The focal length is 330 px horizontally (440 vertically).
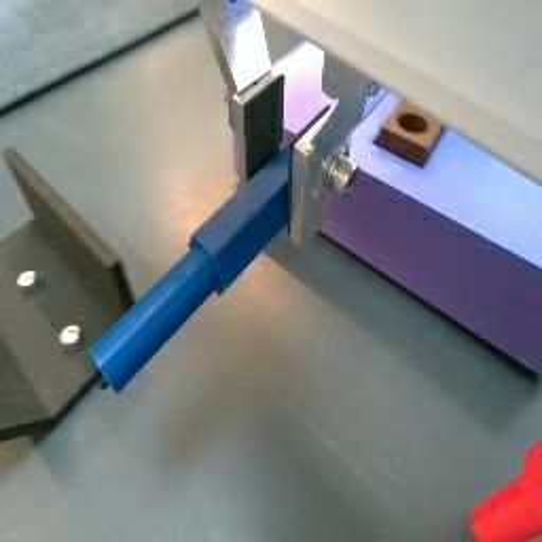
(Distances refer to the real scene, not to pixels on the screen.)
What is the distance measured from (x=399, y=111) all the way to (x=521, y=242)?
90mm

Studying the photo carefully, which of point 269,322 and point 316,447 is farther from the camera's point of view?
point 269,322

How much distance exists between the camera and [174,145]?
0.988ft

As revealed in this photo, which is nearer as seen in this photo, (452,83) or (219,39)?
(452,83)

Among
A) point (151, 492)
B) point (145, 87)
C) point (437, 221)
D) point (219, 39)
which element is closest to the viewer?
point (219, 39)

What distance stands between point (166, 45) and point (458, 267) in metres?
0.389

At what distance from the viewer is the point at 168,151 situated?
29.7 centimetres

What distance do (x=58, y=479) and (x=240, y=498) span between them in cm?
8.8

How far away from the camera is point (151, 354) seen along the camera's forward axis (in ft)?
0.403

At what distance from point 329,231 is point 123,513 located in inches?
6.80

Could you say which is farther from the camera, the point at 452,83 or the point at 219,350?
the point at 219,350

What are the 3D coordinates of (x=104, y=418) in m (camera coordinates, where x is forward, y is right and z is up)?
(0.173, -0.084, -0.058)

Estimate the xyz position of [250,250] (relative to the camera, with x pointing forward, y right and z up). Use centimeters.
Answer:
(13.7, -0.6, 0.6)

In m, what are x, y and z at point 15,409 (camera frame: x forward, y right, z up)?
(0.157, -0.120, -0.050)

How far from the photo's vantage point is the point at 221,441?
167mm

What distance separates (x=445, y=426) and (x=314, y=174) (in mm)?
126

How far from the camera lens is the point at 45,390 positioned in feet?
0.568

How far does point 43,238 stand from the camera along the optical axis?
0.757ft

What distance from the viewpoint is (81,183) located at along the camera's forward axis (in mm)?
273

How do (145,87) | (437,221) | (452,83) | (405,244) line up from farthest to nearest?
(145,87) > (405,244) > (437,221) > (452,83)

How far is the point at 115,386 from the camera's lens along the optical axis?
11.7cm

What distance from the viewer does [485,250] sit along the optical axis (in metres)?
0.168

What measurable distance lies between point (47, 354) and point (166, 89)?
0.249 metres
